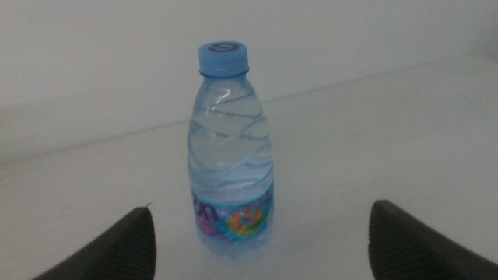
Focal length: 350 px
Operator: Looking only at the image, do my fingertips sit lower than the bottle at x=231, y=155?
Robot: yes
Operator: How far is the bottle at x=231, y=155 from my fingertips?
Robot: about 11.8 centimeters
